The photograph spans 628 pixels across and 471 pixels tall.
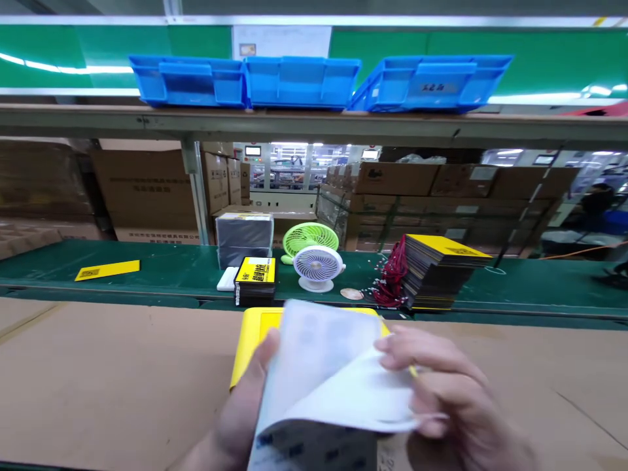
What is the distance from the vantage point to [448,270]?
0.593 m

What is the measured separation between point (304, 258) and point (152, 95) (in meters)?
0.649

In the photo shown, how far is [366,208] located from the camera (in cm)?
108.2

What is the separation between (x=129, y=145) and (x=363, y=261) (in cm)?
128.4

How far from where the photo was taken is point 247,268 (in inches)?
23.66

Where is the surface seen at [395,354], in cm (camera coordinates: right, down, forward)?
(5.4, 10.9, 15.5)

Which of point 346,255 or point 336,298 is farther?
point 346,255

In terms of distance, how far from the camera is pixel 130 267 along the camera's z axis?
0.705m

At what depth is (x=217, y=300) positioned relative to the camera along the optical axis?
59.7cm

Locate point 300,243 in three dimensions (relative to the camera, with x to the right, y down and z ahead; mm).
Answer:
(-59, 41, 834)

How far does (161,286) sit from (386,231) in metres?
1.071

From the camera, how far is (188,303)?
567 millimetres

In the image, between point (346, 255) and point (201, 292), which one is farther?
point (346, 255)

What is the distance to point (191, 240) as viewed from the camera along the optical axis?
1058 mm

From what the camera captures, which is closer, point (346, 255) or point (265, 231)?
point (265, 231)

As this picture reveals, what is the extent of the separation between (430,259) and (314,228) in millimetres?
390

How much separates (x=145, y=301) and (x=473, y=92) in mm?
1051

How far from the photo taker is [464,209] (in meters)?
1.184

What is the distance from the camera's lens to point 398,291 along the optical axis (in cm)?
69.8

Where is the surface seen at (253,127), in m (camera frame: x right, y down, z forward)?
(-0.166, -0.391, 0.537)

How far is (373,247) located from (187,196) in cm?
104.0
